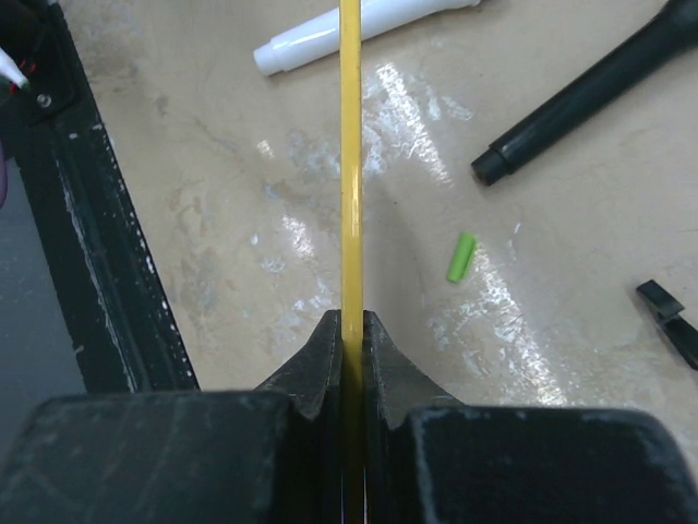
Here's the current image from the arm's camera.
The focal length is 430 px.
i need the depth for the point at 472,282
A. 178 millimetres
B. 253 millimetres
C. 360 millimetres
C. 360 millimetres
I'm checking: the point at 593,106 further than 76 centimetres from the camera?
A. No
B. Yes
A. No
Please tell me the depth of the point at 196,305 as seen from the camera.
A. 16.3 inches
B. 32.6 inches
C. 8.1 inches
A. 16.3 inches
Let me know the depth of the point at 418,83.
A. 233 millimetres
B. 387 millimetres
B. 387 millimetres
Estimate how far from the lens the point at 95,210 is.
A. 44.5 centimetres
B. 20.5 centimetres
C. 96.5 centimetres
A. 44.5 centimetres
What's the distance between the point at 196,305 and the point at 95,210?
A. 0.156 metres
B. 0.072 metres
A. 0.156 metres
